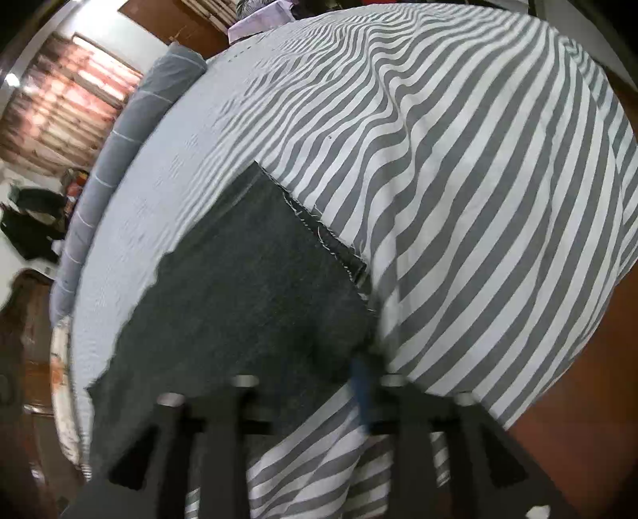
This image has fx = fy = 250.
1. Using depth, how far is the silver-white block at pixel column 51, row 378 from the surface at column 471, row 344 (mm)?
I can't answer that: there isn't a silver-white block in the photo.
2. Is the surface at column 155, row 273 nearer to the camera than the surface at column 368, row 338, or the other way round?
The surface at column 368, row 338.
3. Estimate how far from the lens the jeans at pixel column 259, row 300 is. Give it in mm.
137 mm.
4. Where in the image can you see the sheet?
column 478, row 199
